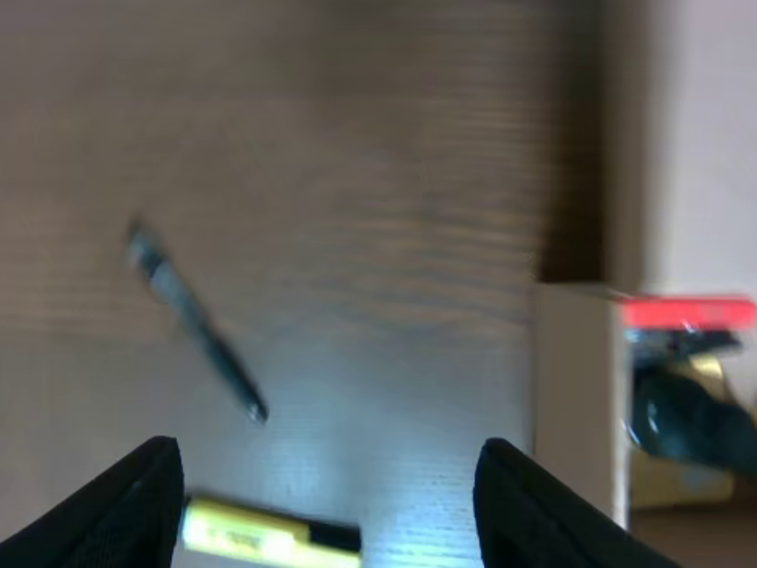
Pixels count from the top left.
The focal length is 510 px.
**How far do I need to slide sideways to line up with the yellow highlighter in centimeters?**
left by 5.8cm

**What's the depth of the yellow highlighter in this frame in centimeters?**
30.9cm

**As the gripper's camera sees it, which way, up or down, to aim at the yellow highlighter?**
down

